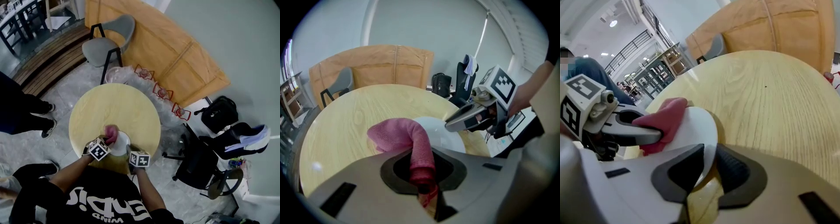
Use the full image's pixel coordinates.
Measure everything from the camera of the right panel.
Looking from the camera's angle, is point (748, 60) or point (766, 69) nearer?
point (766, 69)

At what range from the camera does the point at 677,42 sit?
2.057 metres

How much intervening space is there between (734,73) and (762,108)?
0.429ft

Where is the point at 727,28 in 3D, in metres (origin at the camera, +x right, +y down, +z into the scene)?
(0.253, -0.823, 0.580)

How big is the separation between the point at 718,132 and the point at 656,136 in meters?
0.109

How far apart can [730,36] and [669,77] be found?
80.30 inches

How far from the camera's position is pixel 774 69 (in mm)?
130

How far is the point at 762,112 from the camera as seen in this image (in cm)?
10.6

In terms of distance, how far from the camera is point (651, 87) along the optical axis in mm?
2349

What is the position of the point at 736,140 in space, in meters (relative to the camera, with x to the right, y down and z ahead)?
(0.049, 0.040, 0.108)

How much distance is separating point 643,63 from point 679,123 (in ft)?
22.300

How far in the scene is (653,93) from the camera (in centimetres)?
243.1

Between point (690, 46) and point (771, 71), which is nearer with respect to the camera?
point (771, 71)

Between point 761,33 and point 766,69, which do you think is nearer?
point 766,69

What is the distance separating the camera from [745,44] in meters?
0.585

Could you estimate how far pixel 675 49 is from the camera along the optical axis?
5.610 ft

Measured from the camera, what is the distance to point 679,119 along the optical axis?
181 mm
